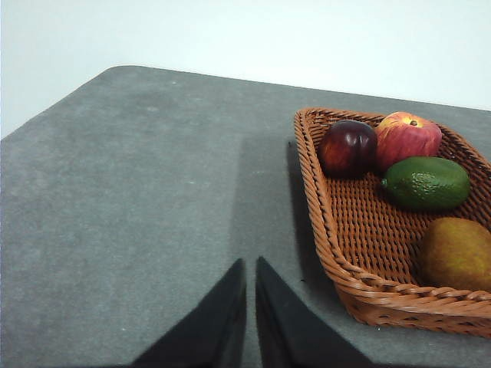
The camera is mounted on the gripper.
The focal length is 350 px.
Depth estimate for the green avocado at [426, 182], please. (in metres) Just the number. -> 0.327
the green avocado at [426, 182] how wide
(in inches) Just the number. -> 2.1
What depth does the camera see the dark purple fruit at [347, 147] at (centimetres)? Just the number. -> 36.6
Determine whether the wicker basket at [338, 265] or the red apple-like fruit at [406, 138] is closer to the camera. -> wicker basket
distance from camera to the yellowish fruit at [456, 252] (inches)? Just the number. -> 9.7
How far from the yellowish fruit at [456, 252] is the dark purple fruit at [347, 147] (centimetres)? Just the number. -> 15.4
